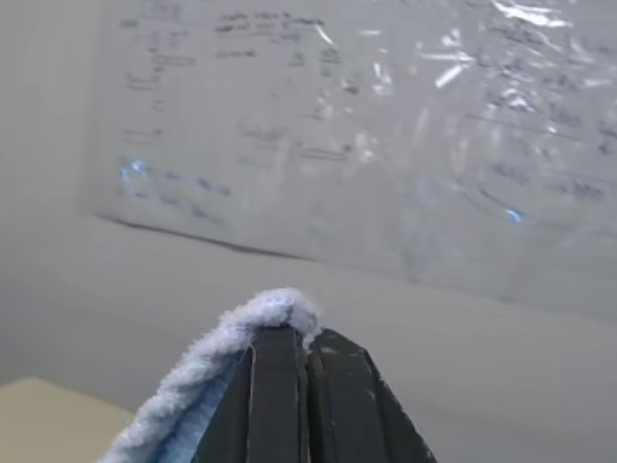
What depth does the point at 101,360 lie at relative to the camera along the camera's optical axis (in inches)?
41.50

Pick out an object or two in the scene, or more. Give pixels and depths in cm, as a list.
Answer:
- whiteboard (464, 76): 89.7 cm

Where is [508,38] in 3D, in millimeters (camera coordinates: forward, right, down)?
(882, 242, -233)

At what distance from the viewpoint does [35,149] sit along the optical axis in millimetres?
1073

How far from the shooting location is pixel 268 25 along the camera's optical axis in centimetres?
95.5

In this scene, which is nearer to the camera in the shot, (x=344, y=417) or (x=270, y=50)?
(x=344, y=417)

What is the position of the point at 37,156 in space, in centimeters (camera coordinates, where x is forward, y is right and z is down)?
(107.3, -43.8, -12.2)

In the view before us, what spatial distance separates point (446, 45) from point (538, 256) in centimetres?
28.8

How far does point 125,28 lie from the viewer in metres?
1.015

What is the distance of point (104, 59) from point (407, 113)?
0.461 m

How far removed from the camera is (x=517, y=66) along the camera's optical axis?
881 millimetres

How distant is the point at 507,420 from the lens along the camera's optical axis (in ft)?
2.911

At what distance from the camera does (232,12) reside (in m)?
0.968

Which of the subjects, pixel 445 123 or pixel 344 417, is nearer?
pixel 344 417

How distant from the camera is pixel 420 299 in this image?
915 millimetres

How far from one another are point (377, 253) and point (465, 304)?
13.1 centimetres

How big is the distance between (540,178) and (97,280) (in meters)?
0.653
